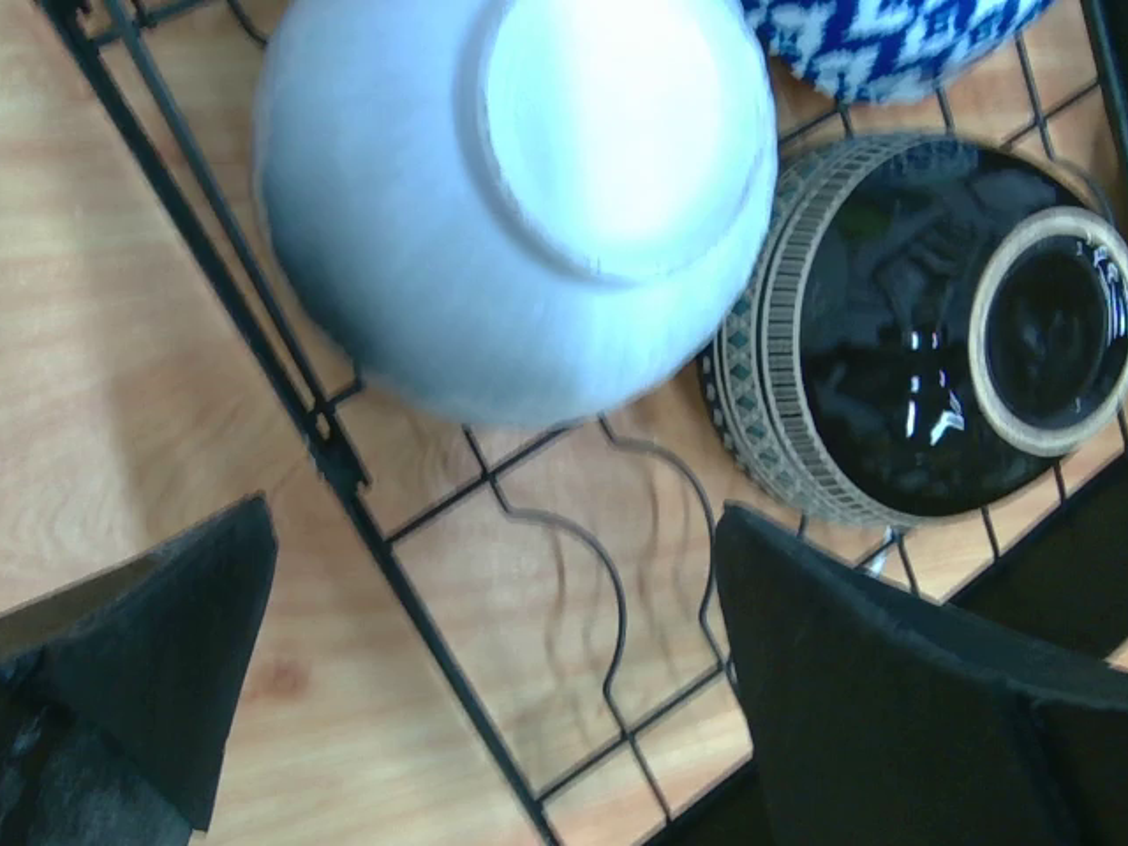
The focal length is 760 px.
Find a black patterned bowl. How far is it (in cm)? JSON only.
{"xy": [922, 353], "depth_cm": 16.7}
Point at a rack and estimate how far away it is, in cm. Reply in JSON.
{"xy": [258, 318], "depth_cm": 19.5}
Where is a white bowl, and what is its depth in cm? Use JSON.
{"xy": [519, 145], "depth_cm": 12.0}
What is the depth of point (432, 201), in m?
0.13
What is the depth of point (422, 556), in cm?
21.8
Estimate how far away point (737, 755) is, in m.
0.26
